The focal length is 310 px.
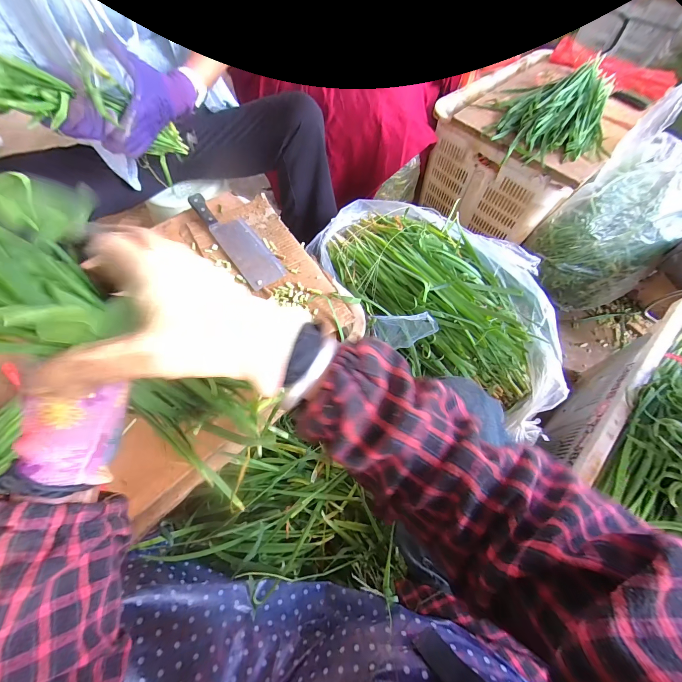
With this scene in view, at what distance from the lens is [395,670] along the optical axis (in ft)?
0.91

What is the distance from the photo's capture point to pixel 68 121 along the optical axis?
410 millimetres

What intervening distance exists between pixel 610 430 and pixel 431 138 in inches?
31.13

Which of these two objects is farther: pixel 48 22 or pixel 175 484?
pixel 48 22

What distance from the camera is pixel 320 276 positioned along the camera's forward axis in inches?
22.07

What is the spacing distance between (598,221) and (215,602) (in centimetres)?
109.2

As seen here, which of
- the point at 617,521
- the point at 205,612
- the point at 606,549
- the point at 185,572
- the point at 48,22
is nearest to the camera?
the point at 606,549

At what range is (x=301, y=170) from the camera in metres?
0.73

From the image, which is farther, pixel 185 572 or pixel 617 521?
pixel 185 572

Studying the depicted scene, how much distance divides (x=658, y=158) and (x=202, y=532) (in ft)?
3.91

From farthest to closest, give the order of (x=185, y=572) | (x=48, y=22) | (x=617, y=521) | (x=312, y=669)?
(x=48, y=22)
(x=185, y=572)
(x=312, y=669)
(x=617, y=521)

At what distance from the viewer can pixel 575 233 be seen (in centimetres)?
82.5

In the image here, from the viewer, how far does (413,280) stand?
601mm

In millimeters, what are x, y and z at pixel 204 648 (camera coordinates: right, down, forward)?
(-143, 322, 320)

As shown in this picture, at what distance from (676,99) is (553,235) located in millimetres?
324

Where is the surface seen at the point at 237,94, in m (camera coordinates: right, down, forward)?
(-0.326, -0.775, 0.960)

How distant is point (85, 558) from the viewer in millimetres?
187

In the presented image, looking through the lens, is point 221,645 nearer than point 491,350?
Yes

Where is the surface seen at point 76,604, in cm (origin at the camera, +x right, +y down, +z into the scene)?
(-15.2, 15.1, 17.5)

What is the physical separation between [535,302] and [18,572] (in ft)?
2.30

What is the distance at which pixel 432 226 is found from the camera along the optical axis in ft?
2.28

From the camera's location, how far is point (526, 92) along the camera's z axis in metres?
0.84

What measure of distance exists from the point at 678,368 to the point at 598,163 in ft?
1.65
